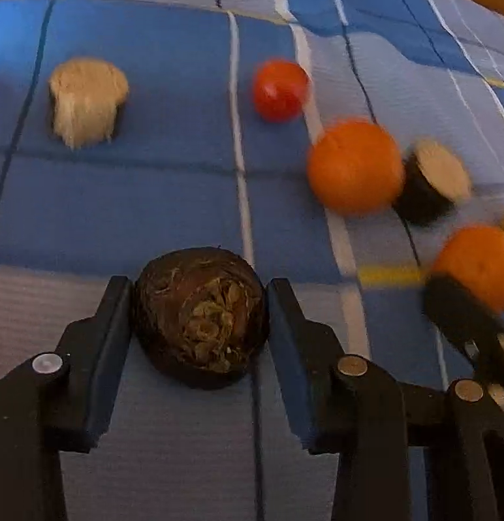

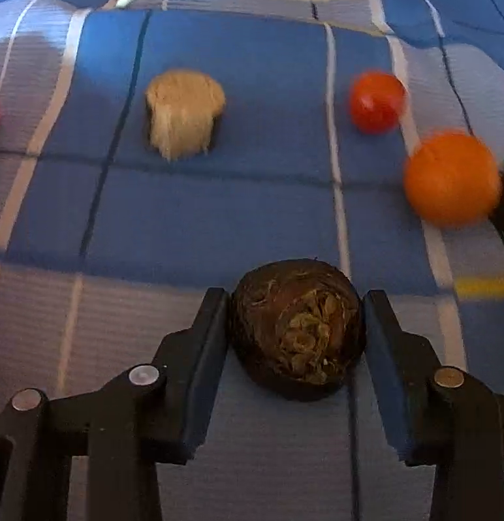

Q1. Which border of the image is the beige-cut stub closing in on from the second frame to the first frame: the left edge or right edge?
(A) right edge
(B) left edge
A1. (B) left edge

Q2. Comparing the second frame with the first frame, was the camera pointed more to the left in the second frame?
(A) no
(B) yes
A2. (B) yes

